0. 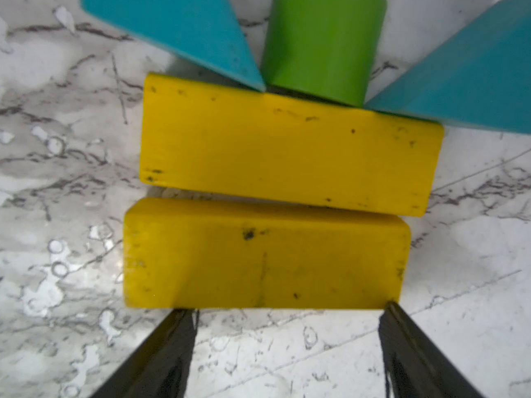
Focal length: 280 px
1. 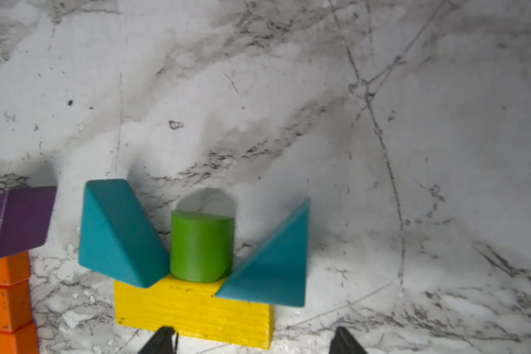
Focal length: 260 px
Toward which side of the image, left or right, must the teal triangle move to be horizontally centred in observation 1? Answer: Right
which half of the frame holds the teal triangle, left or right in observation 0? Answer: Right
